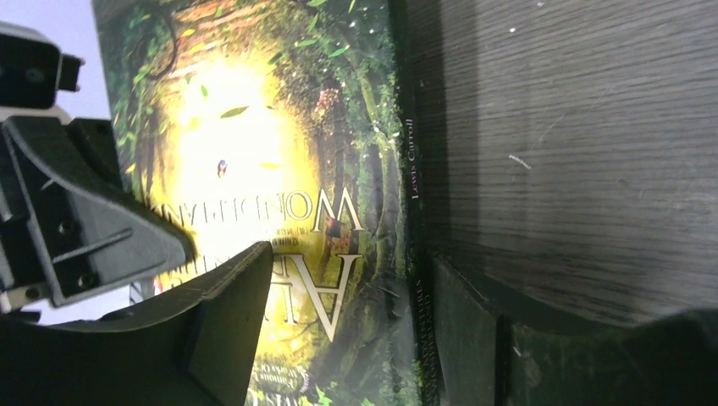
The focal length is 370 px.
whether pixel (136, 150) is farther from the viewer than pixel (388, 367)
Yes
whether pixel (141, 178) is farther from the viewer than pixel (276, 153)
Yes
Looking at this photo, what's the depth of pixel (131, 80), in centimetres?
Around 17.3 cm
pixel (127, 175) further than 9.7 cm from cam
Yes
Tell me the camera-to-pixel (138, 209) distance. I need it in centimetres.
Around 17.6 cm
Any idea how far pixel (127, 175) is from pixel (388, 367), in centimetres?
Around 15.4 cm
